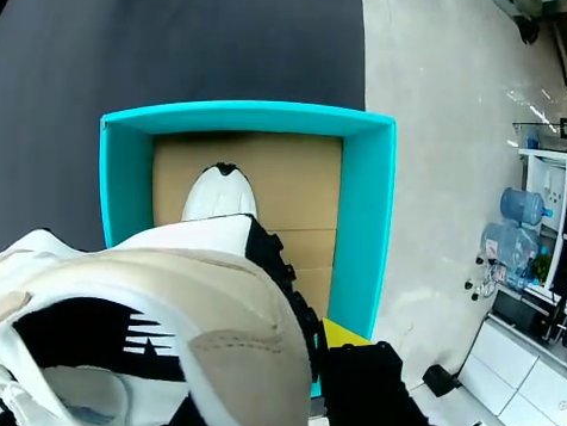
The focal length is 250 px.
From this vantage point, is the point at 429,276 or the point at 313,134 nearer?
the point at 313,134

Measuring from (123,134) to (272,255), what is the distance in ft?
0.71

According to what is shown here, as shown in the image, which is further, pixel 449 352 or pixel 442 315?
pixel 449 352

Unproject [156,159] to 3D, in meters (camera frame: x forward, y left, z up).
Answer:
(0.319, 0.181, 0.078)

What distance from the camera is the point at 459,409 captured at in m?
1.42

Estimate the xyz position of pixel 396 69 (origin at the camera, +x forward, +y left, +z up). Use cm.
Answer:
(114.4, -61.5, 82.1)

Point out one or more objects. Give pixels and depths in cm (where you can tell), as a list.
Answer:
- shoebox [367, 222]: 29.4 cm
- shoe [159, 328]

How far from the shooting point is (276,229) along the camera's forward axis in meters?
0.37

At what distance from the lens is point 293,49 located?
0.33 metres

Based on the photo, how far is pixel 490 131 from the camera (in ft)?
4.44

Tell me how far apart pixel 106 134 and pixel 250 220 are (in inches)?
7.10

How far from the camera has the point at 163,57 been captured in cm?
29.4

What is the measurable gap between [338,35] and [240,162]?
0.889 feet

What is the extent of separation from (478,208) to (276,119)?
186.1 cm

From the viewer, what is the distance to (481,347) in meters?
1.69

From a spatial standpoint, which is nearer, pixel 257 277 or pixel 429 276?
pixel 257 277

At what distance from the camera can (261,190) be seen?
1.167 feet

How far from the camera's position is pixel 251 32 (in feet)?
1.02
